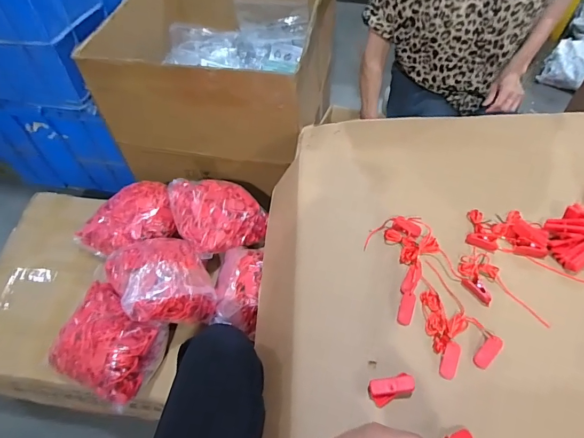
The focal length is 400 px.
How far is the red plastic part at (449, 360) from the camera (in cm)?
56.8
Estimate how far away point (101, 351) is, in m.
0.699
